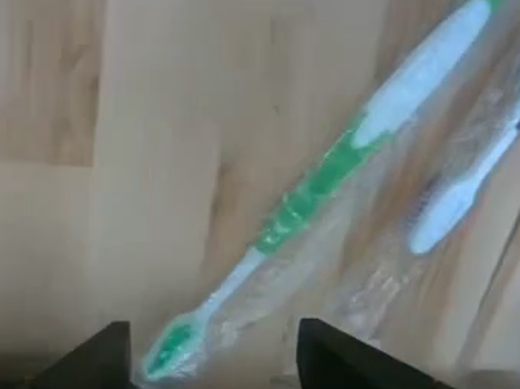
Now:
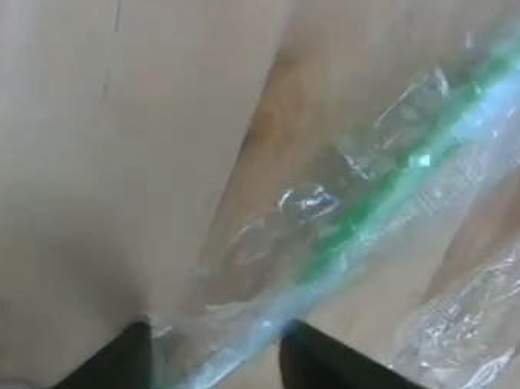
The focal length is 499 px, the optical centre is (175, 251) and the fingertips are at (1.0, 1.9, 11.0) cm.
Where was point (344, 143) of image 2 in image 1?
[281, 192]
